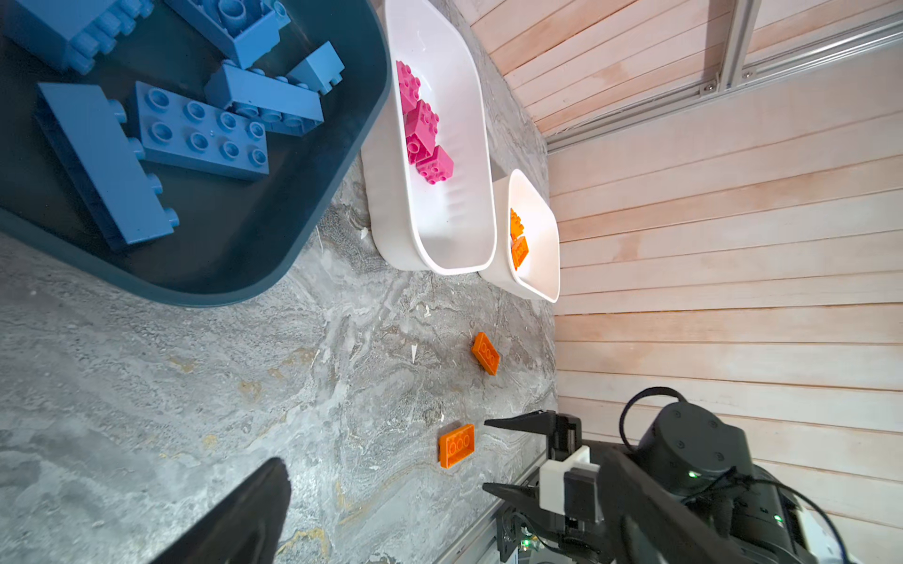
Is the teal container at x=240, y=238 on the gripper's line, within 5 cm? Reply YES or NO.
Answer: NO
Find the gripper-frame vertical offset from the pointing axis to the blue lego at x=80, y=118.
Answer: up 8.9 cm
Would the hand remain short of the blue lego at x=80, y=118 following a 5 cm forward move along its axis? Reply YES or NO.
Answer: YES
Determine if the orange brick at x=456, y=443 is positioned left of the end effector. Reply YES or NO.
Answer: NO
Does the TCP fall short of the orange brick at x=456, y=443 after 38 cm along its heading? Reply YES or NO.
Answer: NO
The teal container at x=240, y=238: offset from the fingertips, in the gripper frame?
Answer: left 12.9 cm, up 2.4 cm, forward 13.9 cm
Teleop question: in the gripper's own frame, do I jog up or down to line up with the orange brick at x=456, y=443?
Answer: down
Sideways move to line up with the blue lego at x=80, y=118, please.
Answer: left 15.2 cm
